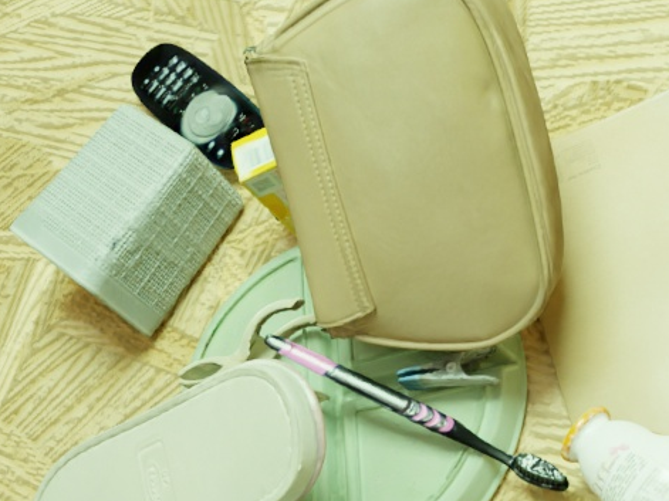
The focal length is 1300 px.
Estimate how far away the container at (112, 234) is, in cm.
85.5
